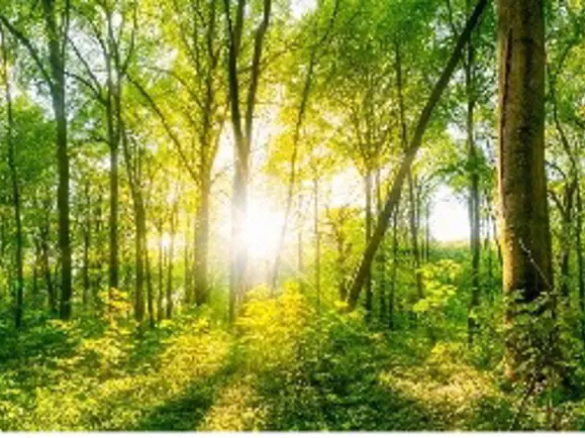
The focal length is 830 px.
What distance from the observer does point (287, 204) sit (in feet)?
96.5

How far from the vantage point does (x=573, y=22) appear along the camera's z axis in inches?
608

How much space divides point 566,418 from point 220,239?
1402 inches

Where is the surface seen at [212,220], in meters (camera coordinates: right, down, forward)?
(-3.65, 0.07, 39.75)

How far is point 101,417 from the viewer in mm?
8120

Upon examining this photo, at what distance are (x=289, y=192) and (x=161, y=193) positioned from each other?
14.6 metres

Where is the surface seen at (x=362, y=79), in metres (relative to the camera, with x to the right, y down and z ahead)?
(2.10, -4.20, 24.77)

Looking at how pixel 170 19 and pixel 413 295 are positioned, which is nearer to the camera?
pixel 170 19

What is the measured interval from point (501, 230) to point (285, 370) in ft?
9.24

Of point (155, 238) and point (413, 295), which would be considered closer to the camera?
point (413, 295)

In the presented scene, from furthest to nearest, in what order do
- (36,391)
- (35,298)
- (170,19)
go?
1. (35,298)
2. (170,19)
3. (36,391)

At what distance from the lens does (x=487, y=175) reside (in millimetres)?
8862

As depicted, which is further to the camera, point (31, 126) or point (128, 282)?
point (128, 282)

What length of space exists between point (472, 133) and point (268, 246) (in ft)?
37.6

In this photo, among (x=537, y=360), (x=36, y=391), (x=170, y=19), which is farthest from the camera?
(x=170, y=19)

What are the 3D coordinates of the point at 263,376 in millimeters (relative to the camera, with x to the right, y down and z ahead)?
(-298, 1685, 8961)

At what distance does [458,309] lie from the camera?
16.1 meters

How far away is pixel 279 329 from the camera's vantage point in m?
9.24

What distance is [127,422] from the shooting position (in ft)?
25.5

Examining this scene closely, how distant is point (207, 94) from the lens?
68.1 feet

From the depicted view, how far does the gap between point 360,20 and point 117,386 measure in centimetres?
1458

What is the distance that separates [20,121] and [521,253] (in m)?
26.5

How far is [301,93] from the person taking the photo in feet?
79.9
